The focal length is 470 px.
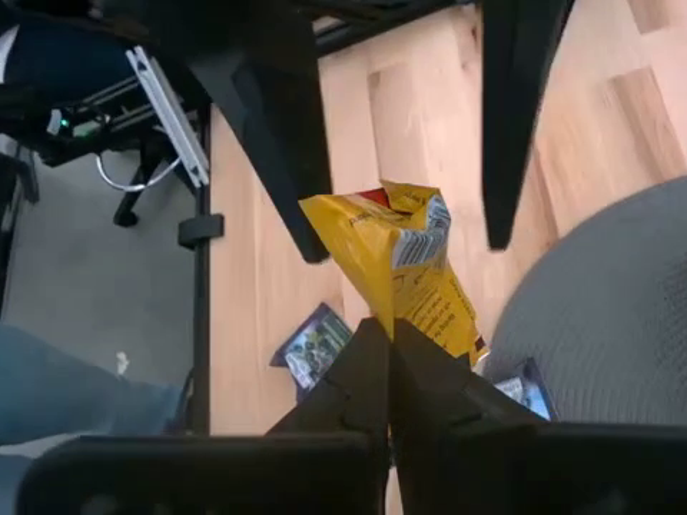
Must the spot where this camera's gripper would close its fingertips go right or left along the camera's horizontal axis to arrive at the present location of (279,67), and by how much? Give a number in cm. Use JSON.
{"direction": "left", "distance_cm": 2.6}

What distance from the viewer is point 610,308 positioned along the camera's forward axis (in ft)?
1.08

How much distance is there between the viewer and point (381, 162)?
1.439 feet

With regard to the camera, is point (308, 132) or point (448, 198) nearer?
point (308, 132)

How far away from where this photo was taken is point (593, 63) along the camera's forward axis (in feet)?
1.25

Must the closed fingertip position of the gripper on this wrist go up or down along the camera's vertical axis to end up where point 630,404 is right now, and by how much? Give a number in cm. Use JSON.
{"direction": "down", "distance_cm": 7.9}

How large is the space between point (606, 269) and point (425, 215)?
0.931 ft

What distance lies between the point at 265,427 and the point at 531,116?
385 mm

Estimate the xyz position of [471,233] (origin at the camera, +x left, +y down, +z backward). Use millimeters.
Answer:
(-106, -19, -385)

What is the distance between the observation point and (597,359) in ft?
1.06

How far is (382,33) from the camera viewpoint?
0.48 metres

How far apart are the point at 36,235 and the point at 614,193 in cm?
227.7

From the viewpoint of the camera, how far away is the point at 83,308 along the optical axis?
1762 mm

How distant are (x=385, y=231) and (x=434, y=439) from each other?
0.141 feet

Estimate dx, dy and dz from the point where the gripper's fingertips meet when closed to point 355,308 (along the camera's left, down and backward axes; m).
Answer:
(-0.001, 0.026, -0.301)

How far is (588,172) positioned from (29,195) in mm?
2409

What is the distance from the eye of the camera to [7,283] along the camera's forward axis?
2001 mm

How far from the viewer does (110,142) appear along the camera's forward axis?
625 mm

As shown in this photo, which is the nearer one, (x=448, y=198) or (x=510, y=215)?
(x=510, y=215)

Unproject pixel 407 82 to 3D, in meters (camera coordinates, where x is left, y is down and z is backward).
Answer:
(-0.062, -0.170, -0.451)

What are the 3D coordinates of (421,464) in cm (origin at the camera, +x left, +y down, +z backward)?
(-1.2, 3.3, -7.3)

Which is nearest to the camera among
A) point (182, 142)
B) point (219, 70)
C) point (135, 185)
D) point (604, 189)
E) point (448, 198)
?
point (219, 70)

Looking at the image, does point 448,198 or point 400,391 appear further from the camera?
point 448,198

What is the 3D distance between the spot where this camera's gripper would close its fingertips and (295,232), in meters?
0.04

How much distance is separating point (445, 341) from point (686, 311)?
270 millimetres

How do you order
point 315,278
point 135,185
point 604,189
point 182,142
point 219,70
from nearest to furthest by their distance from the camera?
1. point 219,70
2. point 604,189
3. point 315,278
4. point 182,142
5. point 135,185

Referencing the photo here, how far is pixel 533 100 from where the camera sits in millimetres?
91
